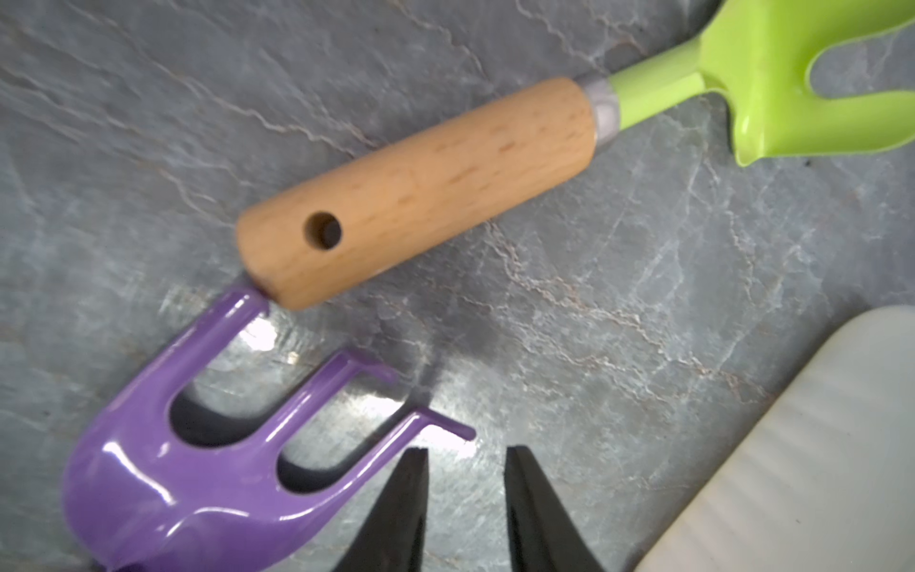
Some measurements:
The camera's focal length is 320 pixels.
**Measure the wooden handle @ (325, 235) for me, longest side. Answer in a sentence.**
Taking its longest dimension, the wooden handle @ (325, 235) measures about 7.9 centimetres.

